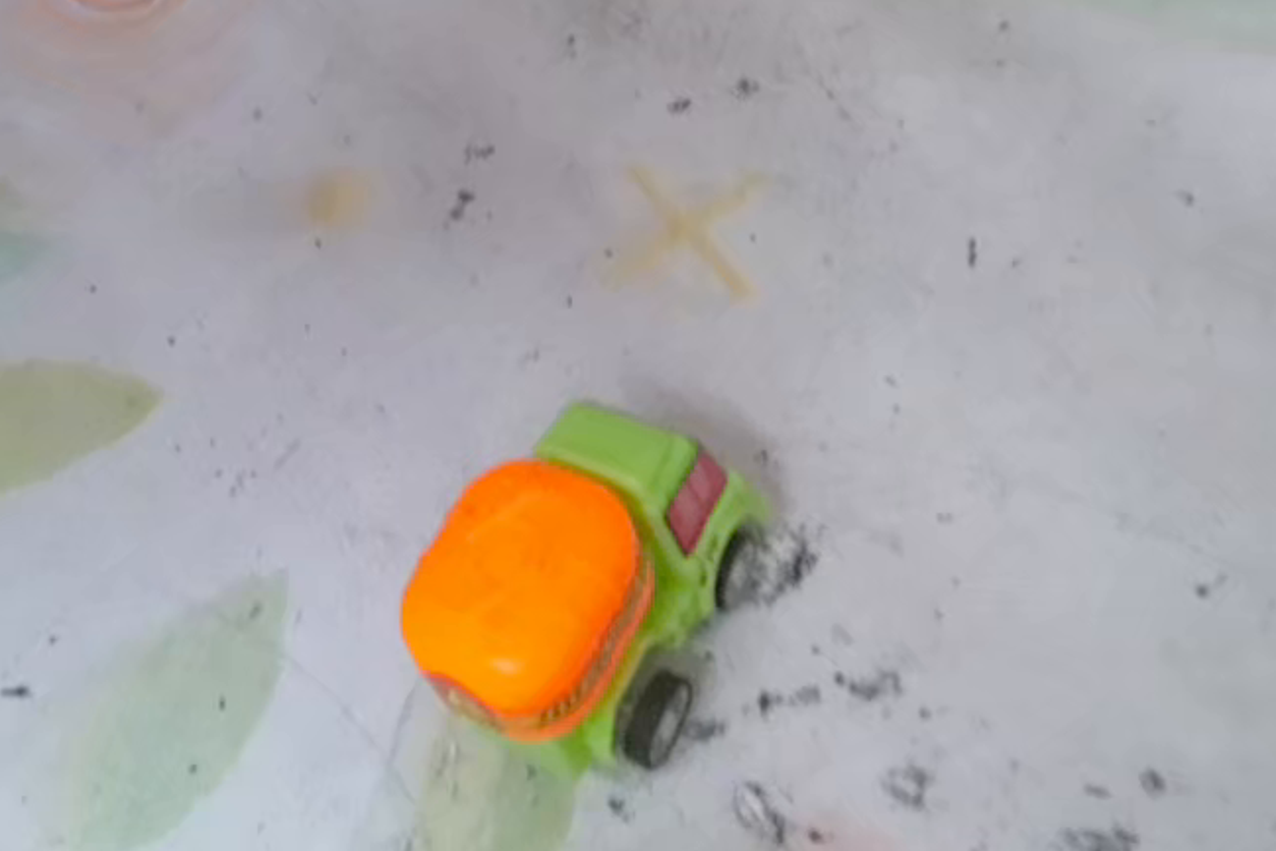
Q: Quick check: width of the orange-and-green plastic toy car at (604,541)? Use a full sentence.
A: The estimated width of the orange-and-green plastic toy car at (604,541) is 3.6 cm.
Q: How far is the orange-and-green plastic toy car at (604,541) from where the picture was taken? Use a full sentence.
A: The orange-and-green plastic toy car at (604,541) has a depth from the camera of 15.8 cm.
